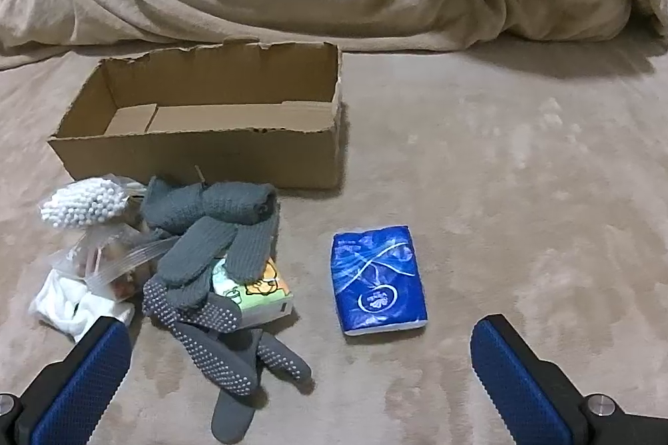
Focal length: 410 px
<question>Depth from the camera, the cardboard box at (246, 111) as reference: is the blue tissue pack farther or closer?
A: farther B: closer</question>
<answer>B</answer>
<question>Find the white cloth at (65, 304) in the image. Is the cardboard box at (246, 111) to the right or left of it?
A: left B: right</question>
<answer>B</answer>
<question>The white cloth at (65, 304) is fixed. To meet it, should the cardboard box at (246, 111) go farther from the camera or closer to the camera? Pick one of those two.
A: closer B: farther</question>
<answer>A</answer>
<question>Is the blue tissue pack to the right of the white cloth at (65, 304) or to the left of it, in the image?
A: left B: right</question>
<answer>B</answer>
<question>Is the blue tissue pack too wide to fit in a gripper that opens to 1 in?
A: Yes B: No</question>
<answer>A</answer>
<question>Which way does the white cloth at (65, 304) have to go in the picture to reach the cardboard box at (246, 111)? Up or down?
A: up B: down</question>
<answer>A</answer>
